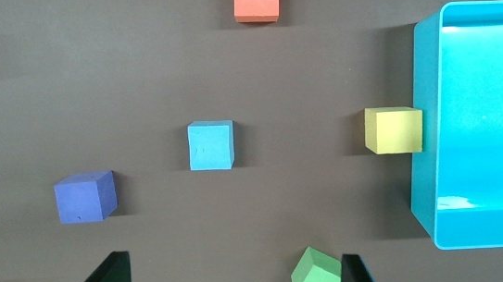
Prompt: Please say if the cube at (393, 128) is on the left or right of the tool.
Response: Right.

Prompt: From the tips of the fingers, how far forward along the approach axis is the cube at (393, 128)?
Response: Around 0.33 metres.

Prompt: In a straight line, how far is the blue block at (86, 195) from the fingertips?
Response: Around 0.42 metres.

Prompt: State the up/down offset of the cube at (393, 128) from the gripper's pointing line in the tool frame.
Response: Up: 0.03 metres.

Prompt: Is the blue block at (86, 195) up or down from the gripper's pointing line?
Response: Down.

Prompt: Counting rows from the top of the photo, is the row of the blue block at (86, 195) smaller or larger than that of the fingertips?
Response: Smaller.

